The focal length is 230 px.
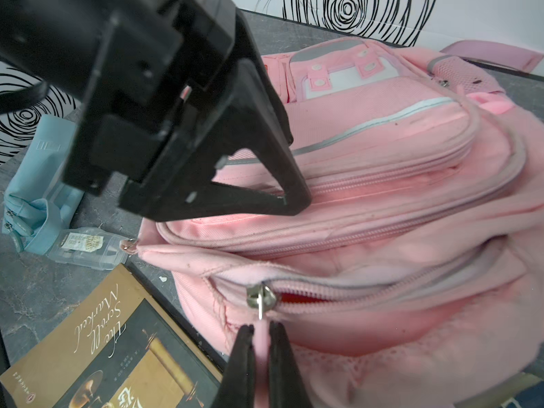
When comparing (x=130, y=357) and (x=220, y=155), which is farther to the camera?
(x=130, y=357)

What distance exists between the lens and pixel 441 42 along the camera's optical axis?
41.3 centimetres

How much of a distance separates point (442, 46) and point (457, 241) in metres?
0.457

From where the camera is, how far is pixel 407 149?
0.149 meters

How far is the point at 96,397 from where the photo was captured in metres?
0.220

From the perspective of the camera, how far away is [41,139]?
34.8cm

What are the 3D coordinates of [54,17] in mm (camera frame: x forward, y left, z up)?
(61, 61, 49)

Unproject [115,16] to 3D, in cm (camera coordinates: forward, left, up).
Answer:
(4.7, 3.4, 3.8)

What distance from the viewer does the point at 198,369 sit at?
0.730 ft

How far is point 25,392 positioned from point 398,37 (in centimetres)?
71.5

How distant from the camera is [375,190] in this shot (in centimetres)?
14.3

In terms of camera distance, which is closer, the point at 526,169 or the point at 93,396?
the point at 526,169

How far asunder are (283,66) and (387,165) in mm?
232

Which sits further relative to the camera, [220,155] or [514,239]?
[514,239]

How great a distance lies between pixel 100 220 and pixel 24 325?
149 mm

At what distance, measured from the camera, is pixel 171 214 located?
94 millimetres

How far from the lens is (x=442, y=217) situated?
0.127 metres
